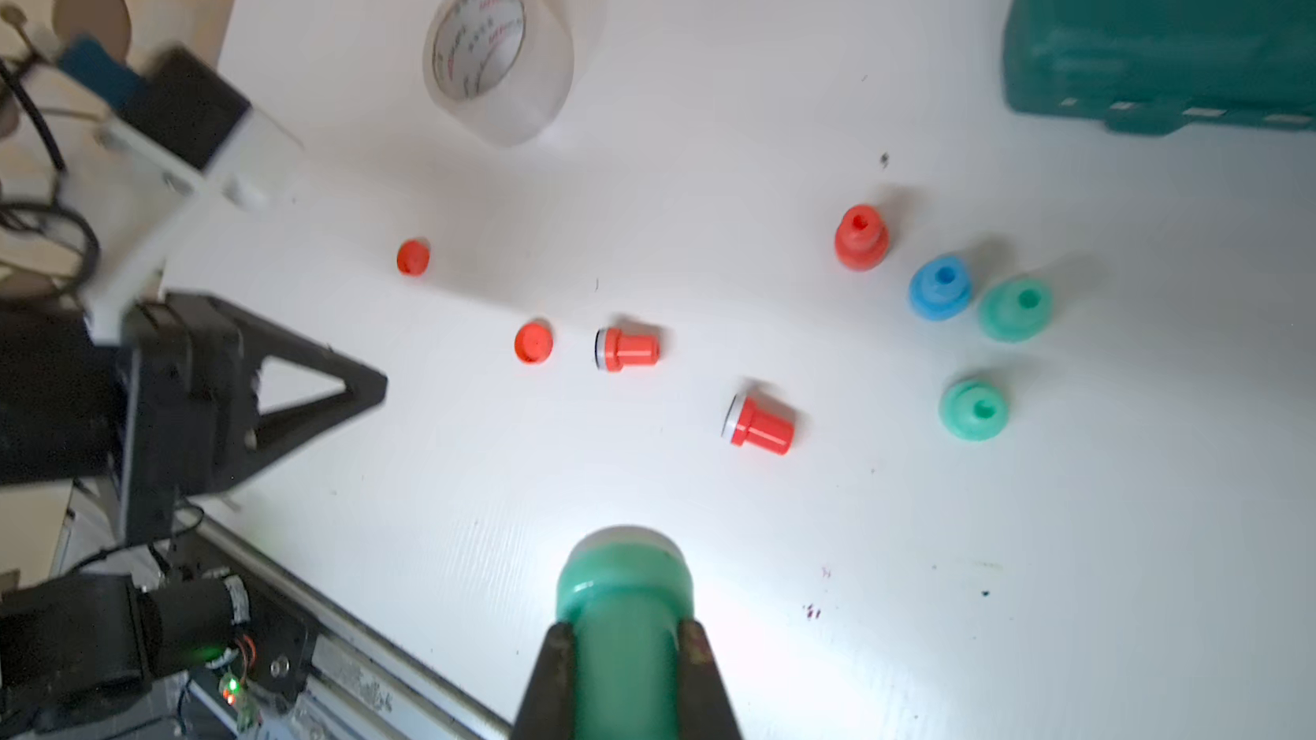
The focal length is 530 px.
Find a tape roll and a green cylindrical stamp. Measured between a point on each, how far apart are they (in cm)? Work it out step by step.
Tape roll: at (478, 70), depth ≈ 40.0 cm
Green cylindrical stamp: at (625, 579), depth ≈ 9.2 cm
Difference across the image ≈ 26.3 cm
Depth difference = 40.0 − 9.2 = 30.8 cm
Straight-line distance = √(difference across the image² + depth difference²) = √(26.3² + 30.8²) = 40.5 cm
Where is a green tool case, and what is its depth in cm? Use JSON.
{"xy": [1192, 5], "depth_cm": 20.5}
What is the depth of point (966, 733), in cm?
24.7
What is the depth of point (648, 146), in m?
0.35
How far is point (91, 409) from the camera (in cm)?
18.6
